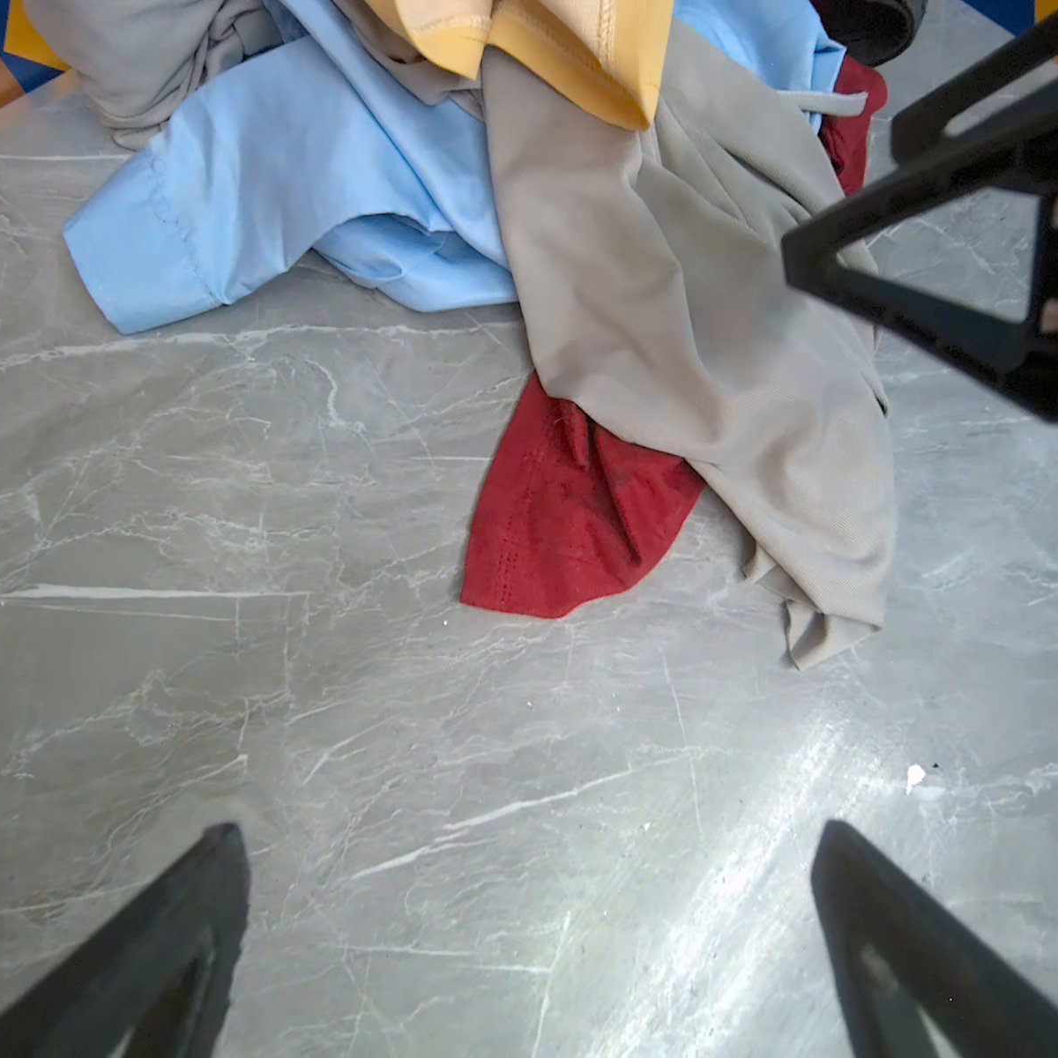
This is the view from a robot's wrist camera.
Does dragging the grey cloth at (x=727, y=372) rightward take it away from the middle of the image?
Yes
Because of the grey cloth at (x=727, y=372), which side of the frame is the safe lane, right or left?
Left
